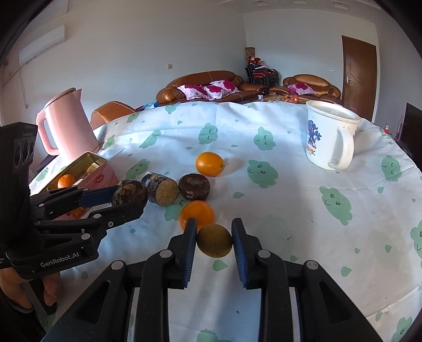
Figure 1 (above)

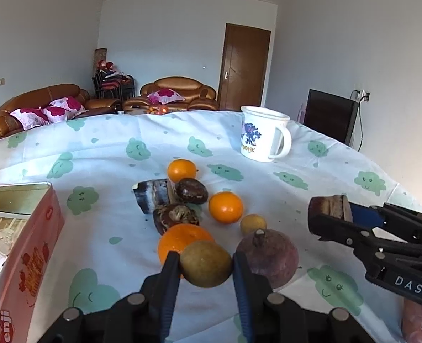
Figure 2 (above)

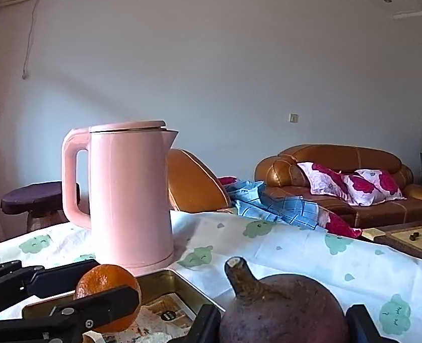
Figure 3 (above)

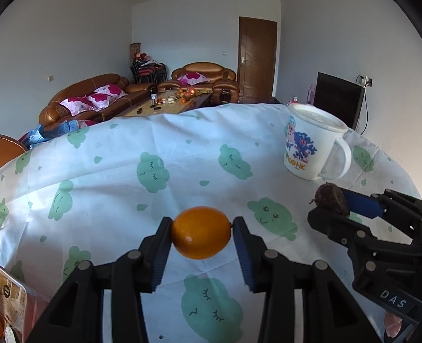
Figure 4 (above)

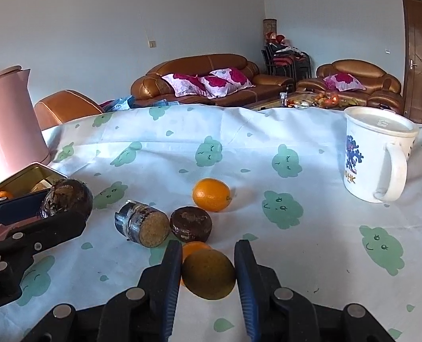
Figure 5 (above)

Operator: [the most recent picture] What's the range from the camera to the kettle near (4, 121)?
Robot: Roughly 33.7 cm
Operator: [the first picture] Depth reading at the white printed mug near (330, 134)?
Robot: Roughly 18.1 cm
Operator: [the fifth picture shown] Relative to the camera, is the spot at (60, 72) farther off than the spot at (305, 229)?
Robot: Yep
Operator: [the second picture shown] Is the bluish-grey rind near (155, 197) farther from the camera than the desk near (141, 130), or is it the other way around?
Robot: The desk
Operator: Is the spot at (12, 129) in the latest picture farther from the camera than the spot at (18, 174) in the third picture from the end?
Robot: Nope
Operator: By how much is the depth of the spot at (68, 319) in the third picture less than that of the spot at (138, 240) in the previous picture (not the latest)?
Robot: 2.2 cm
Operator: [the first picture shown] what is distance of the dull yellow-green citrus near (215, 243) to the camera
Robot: Roughly 10.8 cm
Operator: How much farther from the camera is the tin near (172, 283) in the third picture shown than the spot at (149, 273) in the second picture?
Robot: 21.3 cm
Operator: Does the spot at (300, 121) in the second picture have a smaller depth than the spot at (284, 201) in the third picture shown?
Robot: Nope
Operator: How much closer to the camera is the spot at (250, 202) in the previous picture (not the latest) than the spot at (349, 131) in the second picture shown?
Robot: 106.6 cm
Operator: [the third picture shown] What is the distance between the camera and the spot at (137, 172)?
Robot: Roughly 44.1 cm
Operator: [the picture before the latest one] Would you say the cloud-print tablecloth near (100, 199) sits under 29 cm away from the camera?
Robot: Yep
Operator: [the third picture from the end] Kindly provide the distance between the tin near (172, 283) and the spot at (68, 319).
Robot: Roughly 25.4 cm
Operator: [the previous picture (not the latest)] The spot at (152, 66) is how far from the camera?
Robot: Roughly 307.3 cm
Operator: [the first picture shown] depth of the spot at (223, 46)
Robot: Roughly 278.1 cm
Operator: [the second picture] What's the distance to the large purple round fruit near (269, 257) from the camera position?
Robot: Roughly 14.0 cm
